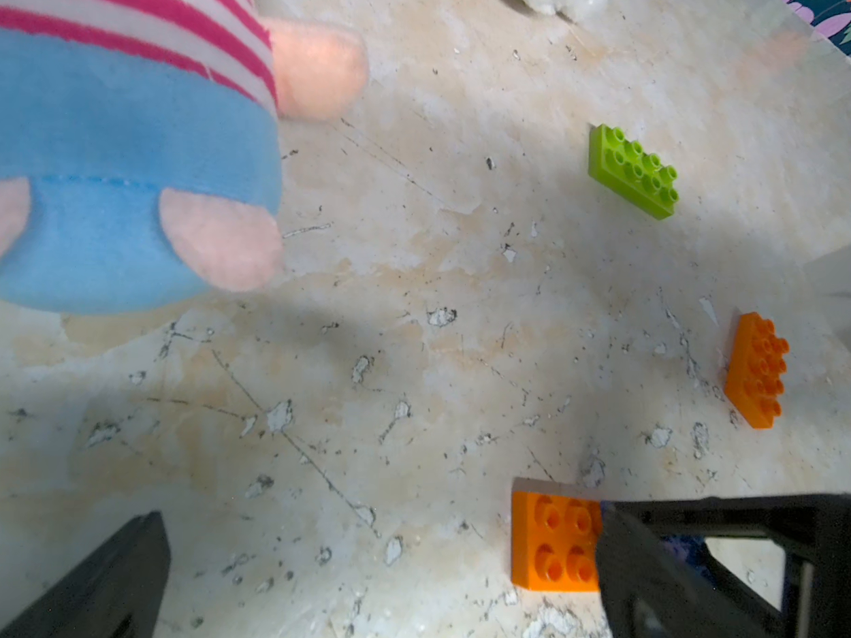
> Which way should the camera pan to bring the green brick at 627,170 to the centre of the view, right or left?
Right.
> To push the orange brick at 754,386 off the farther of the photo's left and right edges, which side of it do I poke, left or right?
Right.
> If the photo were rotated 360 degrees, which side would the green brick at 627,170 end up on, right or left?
Right.
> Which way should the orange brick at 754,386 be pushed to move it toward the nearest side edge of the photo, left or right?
Right.
